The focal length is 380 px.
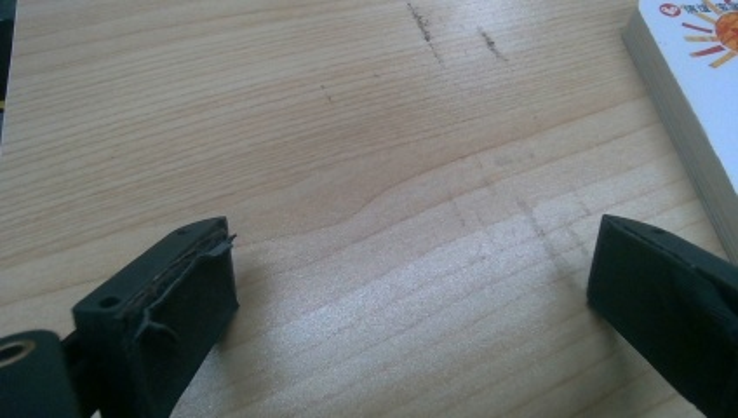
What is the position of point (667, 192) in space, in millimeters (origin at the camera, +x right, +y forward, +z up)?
(88, 110, 5)

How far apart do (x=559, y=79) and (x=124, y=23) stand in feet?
0.543

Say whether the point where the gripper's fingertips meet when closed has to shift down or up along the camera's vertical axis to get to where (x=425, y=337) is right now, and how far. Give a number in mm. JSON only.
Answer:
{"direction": "down", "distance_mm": 24}

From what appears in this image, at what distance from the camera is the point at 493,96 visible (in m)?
0.127

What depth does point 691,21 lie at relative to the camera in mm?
126

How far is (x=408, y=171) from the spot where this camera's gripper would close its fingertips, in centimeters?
1.9

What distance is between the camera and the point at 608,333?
0.093 metres

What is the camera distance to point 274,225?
10.8cm

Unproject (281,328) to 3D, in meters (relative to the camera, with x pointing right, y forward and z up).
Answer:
(-0.022, 0.095, -0.030)

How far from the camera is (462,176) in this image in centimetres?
11.3

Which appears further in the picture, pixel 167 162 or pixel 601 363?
pixel 167 162

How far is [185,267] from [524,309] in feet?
0.261

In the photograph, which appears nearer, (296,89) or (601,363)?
(601,363)

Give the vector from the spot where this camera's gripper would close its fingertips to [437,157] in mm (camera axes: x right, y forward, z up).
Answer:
(11, 3, 23)

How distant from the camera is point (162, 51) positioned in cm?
14.0

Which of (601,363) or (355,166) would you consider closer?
(601,363)

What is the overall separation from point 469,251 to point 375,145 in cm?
4.4

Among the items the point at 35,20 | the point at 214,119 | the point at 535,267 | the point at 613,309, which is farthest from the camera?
the point at 35,20

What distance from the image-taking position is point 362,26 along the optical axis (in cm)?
14.4

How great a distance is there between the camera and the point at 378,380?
89mm

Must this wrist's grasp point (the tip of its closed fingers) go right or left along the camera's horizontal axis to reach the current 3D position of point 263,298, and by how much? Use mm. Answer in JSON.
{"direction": "left", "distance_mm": 37}

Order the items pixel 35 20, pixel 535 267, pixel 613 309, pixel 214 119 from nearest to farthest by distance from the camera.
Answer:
pixel 613 309 → pixel 535 267 → pixel 214 119 → pixel 35 20

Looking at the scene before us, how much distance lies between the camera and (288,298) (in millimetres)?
99

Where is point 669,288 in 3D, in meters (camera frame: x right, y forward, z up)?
(0.049, 0.061, -0.013)

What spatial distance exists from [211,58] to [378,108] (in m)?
0.066

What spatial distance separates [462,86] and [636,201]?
0.064 metres

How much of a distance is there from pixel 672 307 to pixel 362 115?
0.310ft
